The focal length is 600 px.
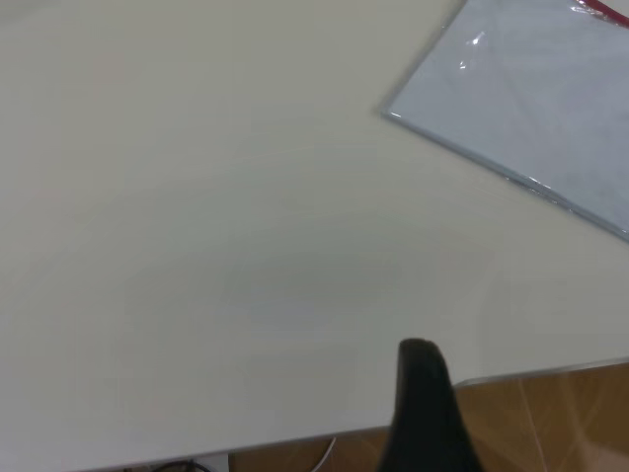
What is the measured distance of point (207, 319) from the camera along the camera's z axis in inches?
18.76

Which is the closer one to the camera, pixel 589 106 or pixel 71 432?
pixel 71 432

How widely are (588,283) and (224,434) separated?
30.9cm

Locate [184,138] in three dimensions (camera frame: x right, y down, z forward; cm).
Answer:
(-11.9, -8.9, 55.7)

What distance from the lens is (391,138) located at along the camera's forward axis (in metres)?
0.555

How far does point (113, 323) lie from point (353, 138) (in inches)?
10.30

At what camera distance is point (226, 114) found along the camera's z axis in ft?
1.869

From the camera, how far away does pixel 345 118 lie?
1.857 ft

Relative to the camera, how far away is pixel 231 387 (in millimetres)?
452

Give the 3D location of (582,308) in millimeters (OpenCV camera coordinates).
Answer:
(212, 58, 481)

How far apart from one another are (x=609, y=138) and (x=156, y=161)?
1.340ft

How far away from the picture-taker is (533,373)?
459mm

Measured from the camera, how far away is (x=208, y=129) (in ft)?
1.843

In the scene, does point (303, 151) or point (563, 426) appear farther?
point (563, 426)

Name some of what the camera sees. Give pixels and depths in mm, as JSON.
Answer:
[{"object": "bag", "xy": [531, 88], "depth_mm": 575}]

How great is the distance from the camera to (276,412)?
44.3cm

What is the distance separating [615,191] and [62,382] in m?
0.477

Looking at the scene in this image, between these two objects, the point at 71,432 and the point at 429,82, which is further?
the point at 429,82
